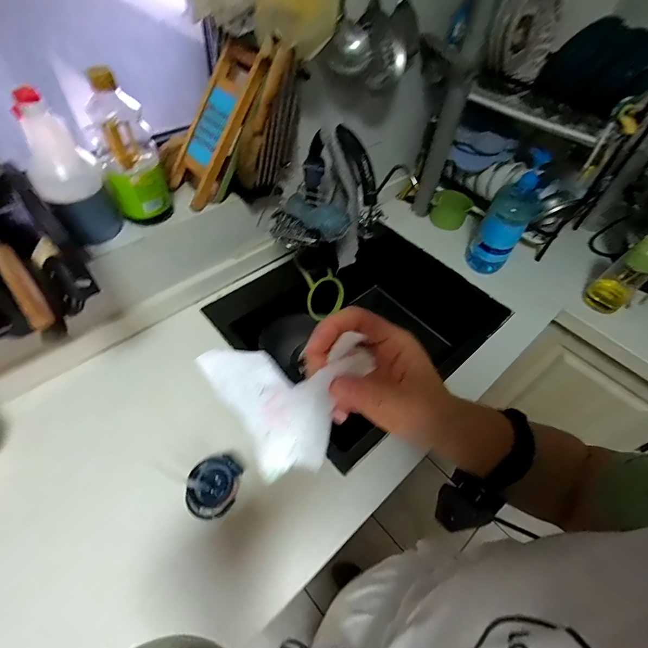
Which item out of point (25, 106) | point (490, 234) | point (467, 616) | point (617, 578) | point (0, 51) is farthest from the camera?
point (490, 234)

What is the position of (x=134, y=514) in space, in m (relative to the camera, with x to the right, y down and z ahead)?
(-0.284, 0.285, 0.545)

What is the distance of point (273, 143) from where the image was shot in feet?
2.080

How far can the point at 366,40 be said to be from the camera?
602 mm

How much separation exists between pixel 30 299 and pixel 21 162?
0.356m

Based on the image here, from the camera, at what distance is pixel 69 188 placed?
1.763 feet

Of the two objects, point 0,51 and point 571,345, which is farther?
point 571,345

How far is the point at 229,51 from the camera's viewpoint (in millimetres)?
611

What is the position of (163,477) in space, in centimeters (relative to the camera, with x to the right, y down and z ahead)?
(-25.0, 23.9, 56.8)

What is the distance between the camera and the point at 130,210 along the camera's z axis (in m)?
0.609

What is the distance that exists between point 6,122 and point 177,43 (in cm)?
30.8

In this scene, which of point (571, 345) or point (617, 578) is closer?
point (617, 578)

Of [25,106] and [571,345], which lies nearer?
[25,106]

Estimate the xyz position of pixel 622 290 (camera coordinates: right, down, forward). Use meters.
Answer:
(0.680, -0.077, 0.830)

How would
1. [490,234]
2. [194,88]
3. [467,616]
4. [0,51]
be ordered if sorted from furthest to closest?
[490,234]
[194,88]
[0,51]
[467,616]

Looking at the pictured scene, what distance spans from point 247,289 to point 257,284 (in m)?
0.026

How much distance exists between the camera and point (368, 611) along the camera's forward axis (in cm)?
35.8

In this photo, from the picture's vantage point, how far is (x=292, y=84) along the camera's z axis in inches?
23.02

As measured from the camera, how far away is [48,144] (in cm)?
48.5

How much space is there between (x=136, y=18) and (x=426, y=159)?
2.210 feet

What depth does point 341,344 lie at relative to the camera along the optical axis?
21.7cm

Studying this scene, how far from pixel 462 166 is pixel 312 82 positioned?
461 millimetres

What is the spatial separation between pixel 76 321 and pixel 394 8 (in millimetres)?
774
